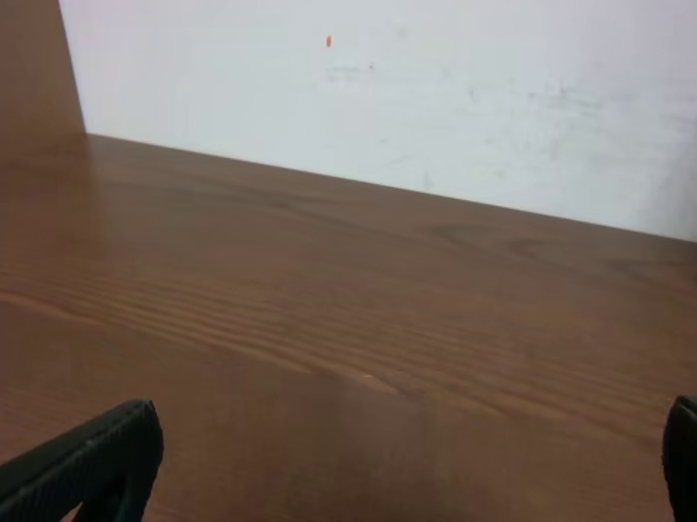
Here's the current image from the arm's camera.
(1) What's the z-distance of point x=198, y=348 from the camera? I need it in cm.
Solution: 34.8 cm
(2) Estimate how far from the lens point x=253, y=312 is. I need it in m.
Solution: 0.385 m
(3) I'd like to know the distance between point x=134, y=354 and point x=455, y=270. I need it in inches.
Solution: 11.3 in
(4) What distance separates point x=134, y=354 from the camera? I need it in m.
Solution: 0.338 m
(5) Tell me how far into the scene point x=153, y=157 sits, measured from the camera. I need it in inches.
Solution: 25.6 in
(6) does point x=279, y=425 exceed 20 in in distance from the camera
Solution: No
